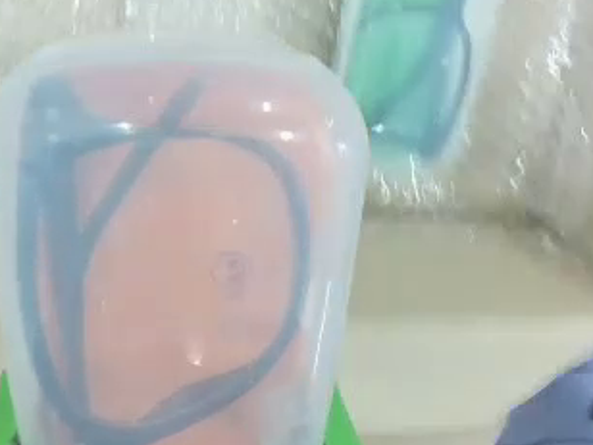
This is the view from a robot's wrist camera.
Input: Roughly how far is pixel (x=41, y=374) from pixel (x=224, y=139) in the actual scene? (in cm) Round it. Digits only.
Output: 5
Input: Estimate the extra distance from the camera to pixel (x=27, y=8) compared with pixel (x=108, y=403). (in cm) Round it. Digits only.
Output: 14
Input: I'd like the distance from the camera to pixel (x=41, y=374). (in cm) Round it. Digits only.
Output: 11
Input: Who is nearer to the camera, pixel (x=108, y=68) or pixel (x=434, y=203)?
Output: pixel (x=108, y=68)
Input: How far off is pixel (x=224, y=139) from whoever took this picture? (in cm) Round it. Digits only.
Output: 10
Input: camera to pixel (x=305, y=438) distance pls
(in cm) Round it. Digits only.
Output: 12
